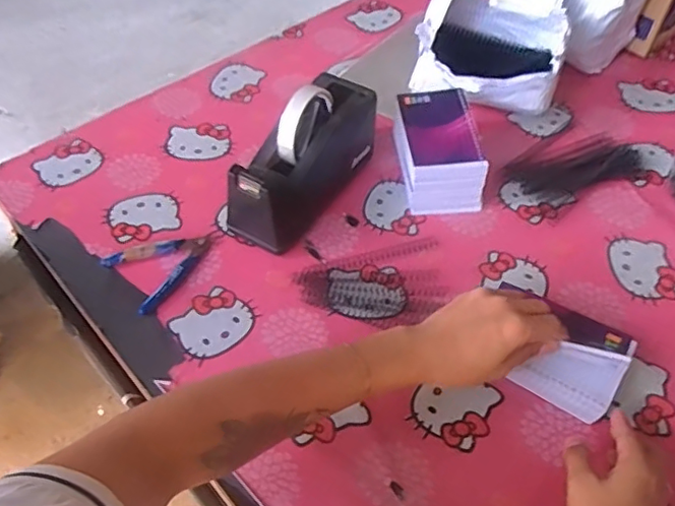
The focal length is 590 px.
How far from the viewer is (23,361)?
1604mm

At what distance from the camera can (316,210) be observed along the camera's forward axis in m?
0.701

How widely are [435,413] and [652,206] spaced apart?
389 millimetres

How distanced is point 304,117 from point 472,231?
0.742ft

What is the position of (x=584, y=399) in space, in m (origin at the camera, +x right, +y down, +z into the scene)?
(0.221, 0.134, 0.518)

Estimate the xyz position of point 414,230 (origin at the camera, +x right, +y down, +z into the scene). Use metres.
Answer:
(0.088, -0.022, 0.689)

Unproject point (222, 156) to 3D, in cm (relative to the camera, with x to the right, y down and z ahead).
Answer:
(-15.0, -11.8, 78.0)

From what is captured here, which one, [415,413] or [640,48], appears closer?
[415,413]

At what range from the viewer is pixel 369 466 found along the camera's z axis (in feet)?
1.634

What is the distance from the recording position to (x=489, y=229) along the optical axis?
0.691m

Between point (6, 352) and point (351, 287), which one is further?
point (6, 352)

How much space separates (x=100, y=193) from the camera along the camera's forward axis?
2.373 feet

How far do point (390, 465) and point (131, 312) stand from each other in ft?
1.006

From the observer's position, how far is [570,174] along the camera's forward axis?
2.425ft

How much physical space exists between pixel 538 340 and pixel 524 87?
37.2 cm

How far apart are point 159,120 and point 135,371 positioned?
0.391 metres

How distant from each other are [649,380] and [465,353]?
213 mm

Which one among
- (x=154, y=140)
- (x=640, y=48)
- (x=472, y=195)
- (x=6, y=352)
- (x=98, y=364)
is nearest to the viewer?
(x=98, y=364)

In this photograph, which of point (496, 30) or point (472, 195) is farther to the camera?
point (496, 30)

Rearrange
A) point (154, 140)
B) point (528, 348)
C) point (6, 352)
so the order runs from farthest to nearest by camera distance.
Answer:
point (6, 352)
point (154, 140)
point (528, 348)

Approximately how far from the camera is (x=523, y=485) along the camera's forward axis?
0.493 m

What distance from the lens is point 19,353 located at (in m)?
1.612

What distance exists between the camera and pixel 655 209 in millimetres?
715
